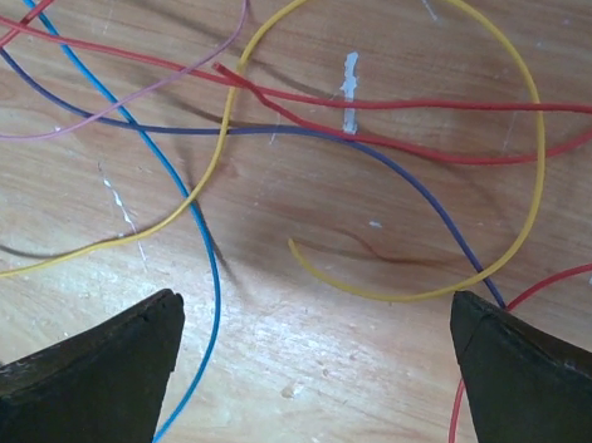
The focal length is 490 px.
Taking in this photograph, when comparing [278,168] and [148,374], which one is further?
[278,168]

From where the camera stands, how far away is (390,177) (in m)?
0.154

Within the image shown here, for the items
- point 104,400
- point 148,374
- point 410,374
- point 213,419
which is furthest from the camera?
point 213,419

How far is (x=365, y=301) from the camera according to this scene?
0.541 feet

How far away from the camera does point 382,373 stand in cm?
16.9

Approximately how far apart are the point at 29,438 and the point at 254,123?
0.113m

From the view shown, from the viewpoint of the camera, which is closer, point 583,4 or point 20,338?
point 583,4

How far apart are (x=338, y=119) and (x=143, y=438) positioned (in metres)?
0.105

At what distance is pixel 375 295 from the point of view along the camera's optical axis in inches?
6.44

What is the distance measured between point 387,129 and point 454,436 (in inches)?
4.30

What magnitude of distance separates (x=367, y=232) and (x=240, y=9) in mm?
81

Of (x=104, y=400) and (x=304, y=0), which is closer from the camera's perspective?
(x=104, y=400)

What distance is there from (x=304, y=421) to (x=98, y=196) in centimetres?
11.2

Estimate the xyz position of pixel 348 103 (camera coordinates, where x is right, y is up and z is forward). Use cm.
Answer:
(1.6, 3.6, 15.1)

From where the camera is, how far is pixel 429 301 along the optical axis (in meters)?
0.159

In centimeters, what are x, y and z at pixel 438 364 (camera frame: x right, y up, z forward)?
(4.9, -4.9, 16.3)

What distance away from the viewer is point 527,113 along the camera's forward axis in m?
0.140

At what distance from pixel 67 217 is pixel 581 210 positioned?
17.6 cm

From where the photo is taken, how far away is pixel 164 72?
0.164 meters

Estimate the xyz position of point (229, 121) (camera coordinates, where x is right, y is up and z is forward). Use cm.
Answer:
(-2.2, 3.3, 16.2)

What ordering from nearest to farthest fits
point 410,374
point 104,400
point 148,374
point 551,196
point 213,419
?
1. point 104,400
2. point 148,374
3. point 551,196
4. point 410,374
5. point 213,419

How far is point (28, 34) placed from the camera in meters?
0.173

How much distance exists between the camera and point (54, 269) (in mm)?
192
